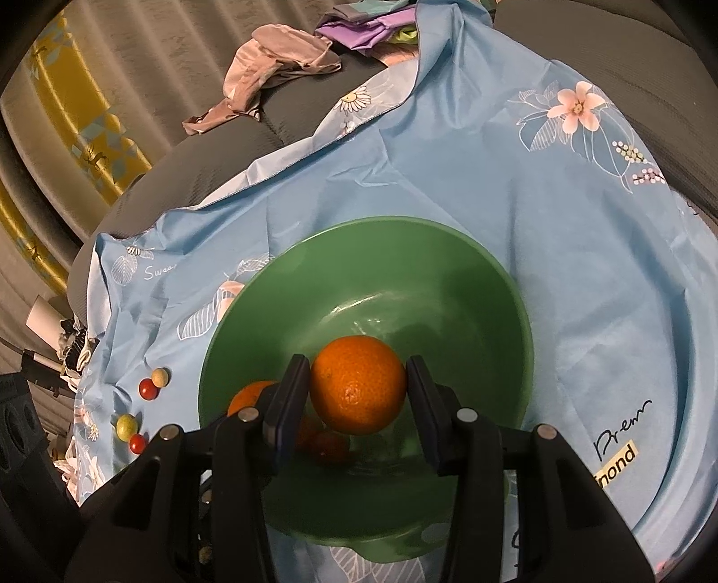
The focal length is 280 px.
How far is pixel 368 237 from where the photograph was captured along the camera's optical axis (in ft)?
0.665

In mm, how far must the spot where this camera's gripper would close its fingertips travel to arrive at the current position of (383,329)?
95

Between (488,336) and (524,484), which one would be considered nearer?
(524,484)

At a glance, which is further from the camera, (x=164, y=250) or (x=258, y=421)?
(x=164, y=250)

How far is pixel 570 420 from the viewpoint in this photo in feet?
0.424

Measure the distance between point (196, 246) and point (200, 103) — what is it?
0.609m

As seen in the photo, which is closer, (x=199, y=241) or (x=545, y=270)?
(x=545, y=270)

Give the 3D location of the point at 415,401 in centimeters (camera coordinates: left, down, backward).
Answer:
(-2.0, 4.0, -9.5)

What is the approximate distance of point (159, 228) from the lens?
437mm

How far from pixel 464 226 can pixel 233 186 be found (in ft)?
1.407

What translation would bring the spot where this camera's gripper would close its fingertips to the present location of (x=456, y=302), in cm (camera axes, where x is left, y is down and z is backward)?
(-6.9, -3.0, -6.5)

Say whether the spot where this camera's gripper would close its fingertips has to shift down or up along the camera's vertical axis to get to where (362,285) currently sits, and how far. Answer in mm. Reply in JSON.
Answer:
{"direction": "up", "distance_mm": 43}

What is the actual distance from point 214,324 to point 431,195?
307 millimetres

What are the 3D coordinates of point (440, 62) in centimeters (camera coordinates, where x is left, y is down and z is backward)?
(-14.6, -42.3, -35.6)

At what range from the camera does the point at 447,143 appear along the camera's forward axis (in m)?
0.391

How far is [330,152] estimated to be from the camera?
1.543 feet

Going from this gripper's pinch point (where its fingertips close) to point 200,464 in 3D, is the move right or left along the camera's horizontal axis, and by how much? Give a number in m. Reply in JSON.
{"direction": "left", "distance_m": 0.050}

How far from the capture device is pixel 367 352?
0.109 m

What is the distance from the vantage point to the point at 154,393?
0.282 metres

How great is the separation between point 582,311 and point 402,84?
17.93 inches

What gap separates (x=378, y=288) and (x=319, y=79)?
18.97 inches

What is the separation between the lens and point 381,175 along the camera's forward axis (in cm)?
37.6

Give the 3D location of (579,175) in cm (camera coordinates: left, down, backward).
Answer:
(-28.8, -15.6, -25.2)

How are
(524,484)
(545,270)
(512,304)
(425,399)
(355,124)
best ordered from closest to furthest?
(524,484), (425,399), (512,304), (545,270), (355,124)

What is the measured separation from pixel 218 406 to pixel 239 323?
2.69 inches

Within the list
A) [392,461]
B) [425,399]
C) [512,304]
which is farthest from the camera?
[392,461]

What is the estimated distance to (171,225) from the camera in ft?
1.467
